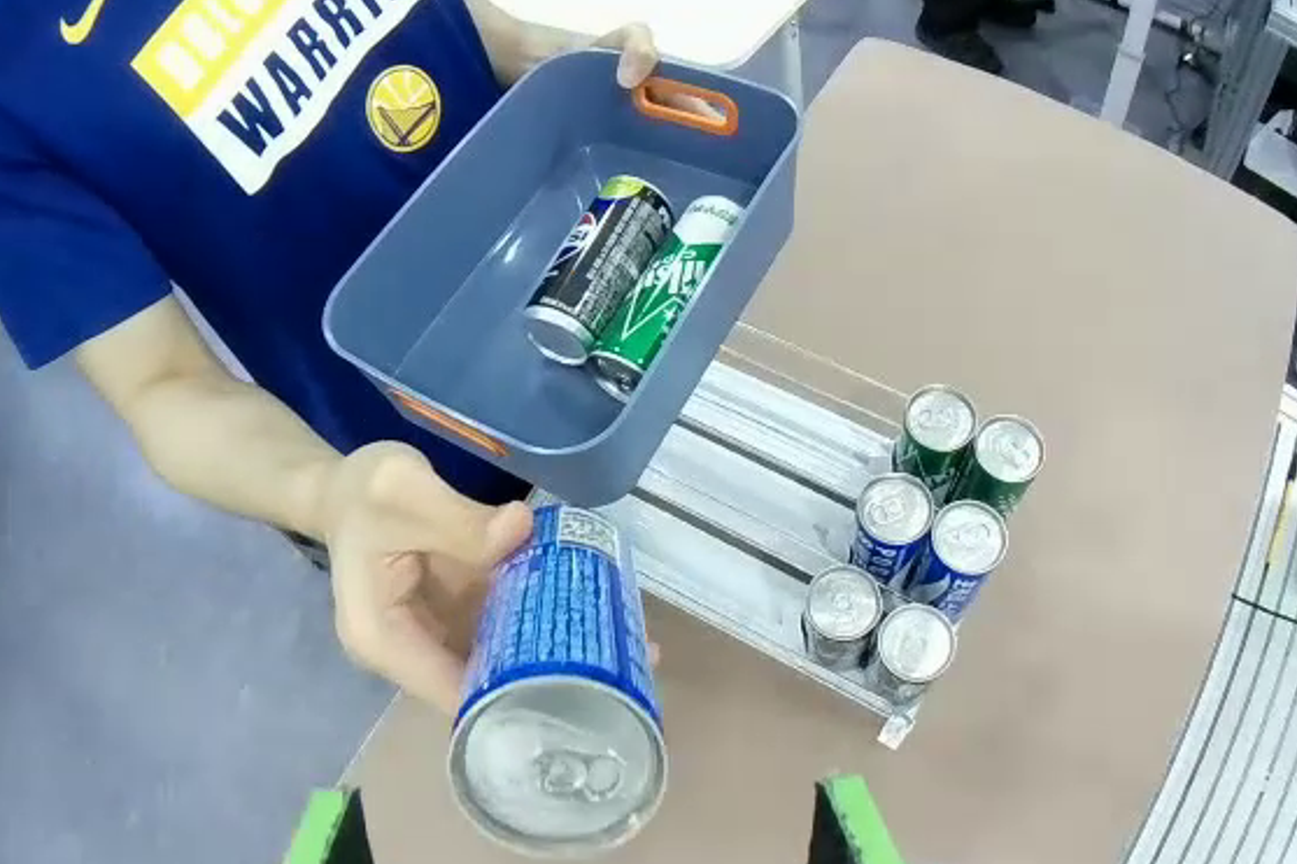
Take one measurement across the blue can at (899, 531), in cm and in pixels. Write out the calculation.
Physical span ≈ 5.2 cm
Edge pixels: (855, 509), (924, 544)
Span in the image = sqrt((924 - 855)^2 + (544 - 509)^2) = 77 px
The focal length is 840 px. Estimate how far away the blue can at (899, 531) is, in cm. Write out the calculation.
Depth = focal length * physical span / span in the image = 840 * 5.2 / 77 = 56.7 cm
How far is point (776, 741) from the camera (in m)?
0.634
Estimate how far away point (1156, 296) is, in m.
0.679
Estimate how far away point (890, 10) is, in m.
2.074
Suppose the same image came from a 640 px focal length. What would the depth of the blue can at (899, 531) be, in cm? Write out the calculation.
Depth = focal length * physical span / span in the image = 640 * 5.2 / 77 = 43.2 cm
